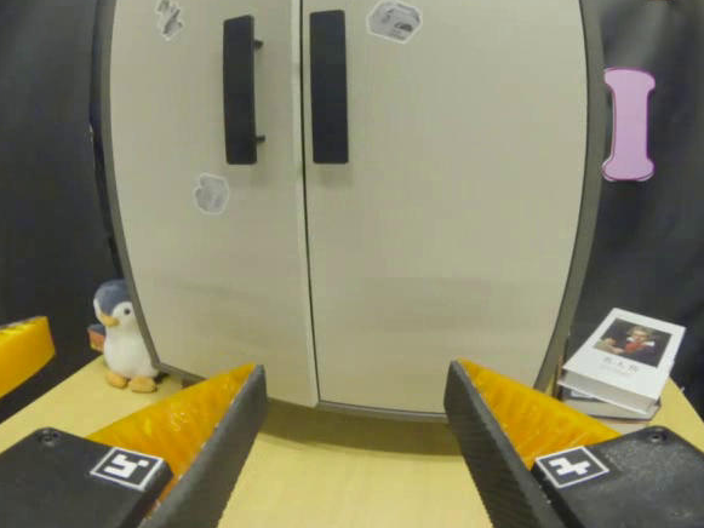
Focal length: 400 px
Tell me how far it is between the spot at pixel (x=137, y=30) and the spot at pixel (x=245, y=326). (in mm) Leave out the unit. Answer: 396
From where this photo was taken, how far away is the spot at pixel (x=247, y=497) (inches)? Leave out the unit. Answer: 16.2
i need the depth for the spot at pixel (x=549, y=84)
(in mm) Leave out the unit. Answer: 251
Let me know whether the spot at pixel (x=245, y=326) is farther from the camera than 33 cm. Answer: Yes
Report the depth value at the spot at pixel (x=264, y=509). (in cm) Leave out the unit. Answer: 39.2
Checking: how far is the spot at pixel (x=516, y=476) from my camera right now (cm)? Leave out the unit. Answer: 7.6
